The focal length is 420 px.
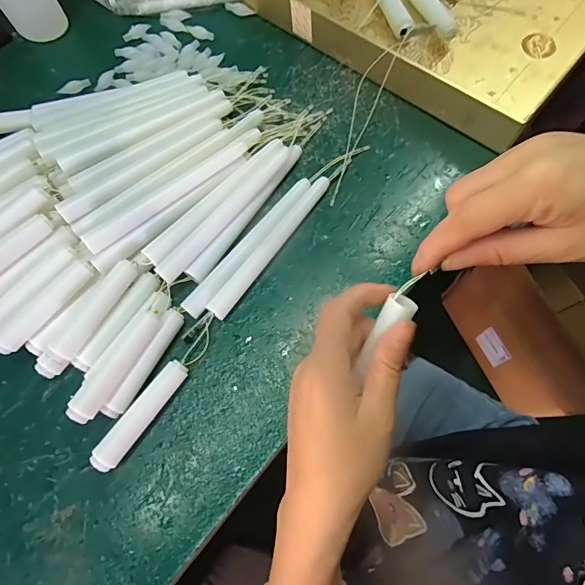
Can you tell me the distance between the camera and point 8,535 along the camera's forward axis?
303 mm

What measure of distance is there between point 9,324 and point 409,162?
35.3cm

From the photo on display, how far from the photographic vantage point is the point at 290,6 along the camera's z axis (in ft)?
1.301

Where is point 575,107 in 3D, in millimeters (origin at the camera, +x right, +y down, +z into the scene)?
(702, -460, 1044)

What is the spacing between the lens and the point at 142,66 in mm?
418

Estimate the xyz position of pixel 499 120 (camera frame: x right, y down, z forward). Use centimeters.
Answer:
(16.8, -13.9, 34.2)

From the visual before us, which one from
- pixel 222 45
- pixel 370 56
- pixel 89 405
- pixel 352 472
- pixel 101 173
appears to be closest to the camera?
pixel 352 472

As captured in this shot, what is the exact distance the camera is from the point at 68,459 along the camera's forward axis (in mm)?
316

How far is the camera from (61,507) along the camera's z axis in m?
0.308

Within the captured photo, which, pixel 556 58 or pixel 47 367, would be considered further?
pixel 556 58

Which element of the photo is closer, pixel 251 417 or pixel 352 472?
pixel 352 472

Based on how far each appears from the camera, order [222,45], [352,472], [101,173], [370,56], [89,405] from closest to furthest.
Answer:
[352,472], [89,405], [101,173], [370,56], [222,45]

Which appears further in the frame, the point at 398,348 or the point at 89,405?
the point at 89,405

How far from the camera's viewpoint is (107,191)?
340 mm

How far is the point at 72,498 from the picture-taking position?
12.14 inches

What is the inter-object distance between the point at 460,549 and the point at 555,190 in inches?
9.97

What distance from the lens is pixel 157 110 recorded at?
36.4cm

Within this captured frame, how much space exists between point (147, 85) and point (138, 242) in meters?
0.173

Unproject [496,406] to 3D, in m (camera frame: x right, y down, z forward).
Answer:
(0.246, 0.138, 0.508)

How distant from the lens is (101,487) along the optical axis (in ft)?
1.008

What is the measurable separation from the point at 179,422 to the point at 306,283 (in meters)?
0.146

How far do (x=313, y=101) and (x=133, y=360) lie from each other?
0.930ft

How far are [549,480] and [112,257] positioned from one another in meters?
0.331
